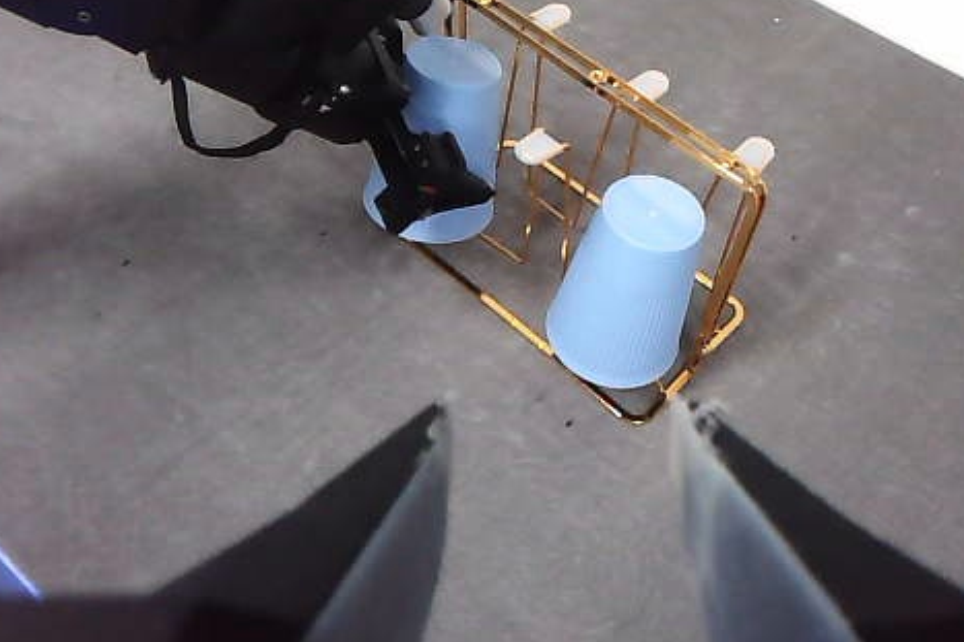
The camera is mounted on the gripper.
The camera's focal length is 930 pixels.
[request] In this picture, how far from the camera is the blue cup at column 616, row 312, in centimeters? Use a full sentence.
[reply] In camera coordinates, the blue cup at column 616, row 312 has a depth of 49.7 centimeters.
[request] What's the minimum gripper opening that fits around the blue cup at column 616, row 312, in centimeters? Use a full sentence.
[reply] The estimated width of the blue cup at column 616, row 312 is 6.7 centimeters.
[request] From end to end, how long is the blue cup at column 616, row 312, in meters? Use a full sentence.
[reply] A ruler laid along the blue cup at column 616, row 312 would read about 0.125 meters.
